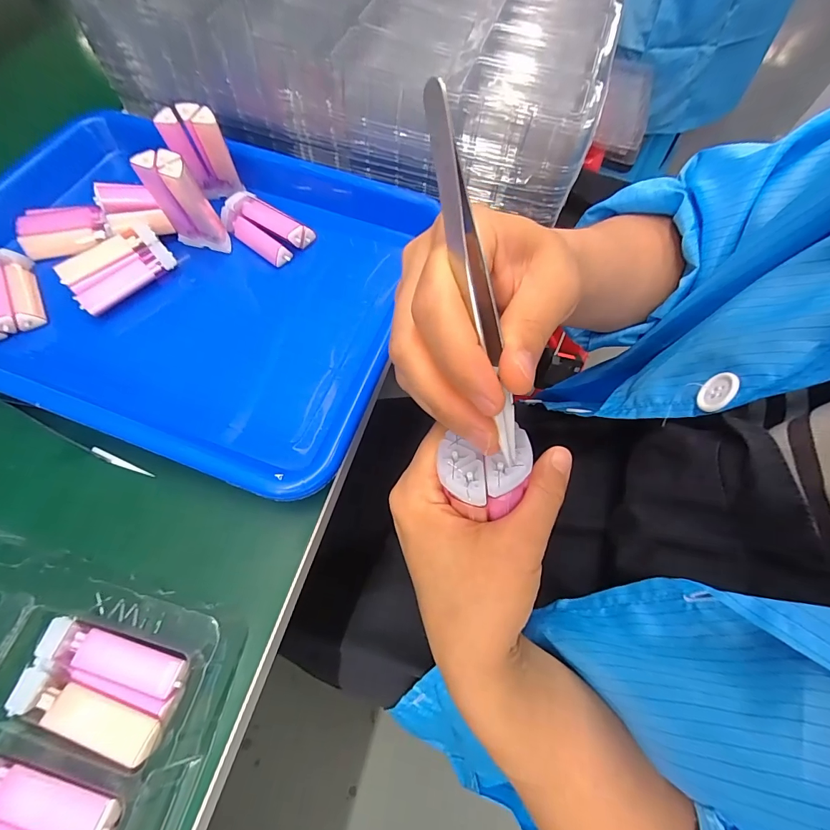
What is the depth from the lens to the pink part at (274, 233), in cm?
30.9
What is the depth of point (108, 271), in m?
0.27
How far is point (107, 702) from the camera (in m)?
0.18
